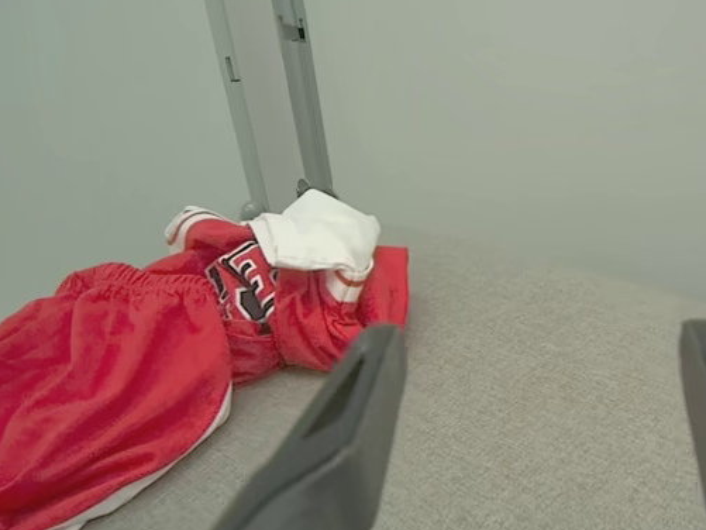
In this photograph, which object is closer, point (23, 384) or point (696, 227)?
point (23, 384)

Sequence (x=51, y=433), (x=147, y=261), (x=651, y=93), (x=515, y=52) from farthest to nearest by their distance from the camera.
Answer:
(x=147, y=261)
(x=515, y=52)
(x=651, y=93)
(x=51, y=433)

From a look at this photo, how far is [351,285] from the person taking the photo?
396 mm

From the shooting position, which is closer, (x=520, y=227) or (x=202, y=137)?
(x=520, y=227)

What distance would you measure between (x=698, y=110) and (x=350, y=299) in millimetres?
469

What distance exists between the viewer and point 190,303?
0.41 m

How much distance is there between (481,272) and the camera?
1.681 ft

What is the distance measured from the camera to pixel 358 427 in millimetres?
87

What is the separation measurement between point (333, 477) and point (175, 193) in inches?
38.73

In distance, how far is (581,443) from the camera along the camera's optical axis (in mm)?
312

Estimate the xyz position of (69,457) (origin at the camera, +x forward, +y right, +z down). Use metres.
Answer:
(0.343, -0.122, 0.086)

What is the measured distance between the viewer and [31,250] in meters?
0.93

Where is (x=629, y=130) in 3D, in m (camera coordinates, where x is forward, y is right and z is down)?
(0.722, 0.302, -0.150)

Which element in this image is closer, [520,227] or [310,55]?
[520,227]

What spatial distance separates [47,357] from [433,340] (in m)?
0.20

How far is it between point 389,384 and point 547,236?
802 mm

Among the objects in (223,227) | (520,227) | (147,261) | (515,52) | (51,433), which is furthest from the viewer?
(147,261)

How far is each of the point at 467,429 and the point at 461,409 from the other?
0.057ft

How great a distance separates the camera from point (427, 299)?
479mm

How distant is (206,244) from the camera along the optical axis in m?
0.47

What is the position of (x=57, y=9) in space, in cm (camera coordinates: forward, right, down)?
(88.9, -32.6, -29.0)

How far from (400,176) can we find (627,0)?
436 mm

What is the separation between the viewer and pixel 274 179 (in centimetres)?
114.9
